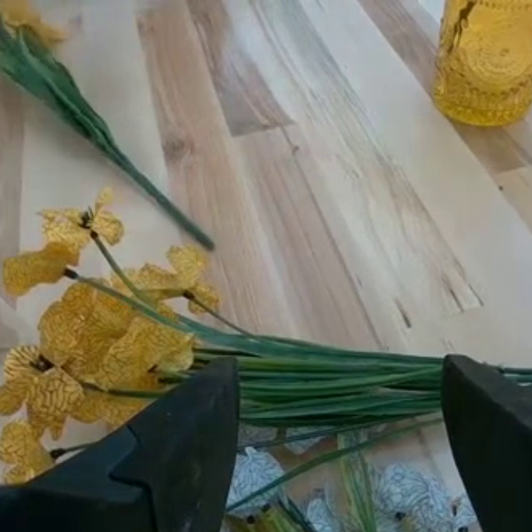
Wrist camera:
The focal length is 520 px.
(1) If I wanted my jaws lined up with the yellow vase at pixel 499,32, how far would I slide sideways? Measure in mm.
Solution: 106 right
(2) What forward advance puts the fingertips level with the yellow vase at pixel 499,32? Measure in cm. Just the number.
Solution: 22.3
